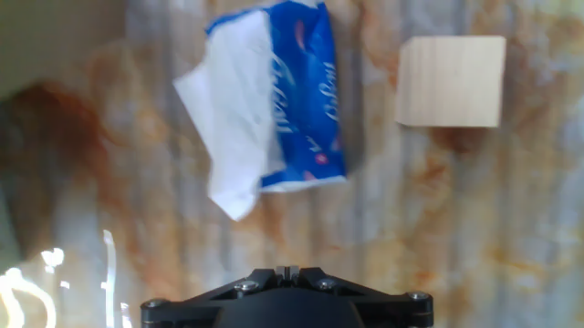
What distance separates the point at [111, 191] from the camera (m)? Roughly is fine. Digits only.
0.34
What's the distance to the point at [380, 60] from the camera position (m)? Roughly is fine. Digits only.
0.32
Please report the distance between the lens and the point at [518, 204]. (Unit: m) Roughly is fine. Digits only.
0.35
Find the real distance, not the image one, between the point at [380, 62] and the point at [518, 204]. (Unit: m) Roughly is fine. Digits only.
0.17
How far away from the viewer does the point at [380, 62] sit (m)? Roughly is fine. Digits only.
0.32
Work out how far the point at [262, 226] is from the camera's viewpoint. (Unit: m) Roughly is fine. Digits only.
0.34
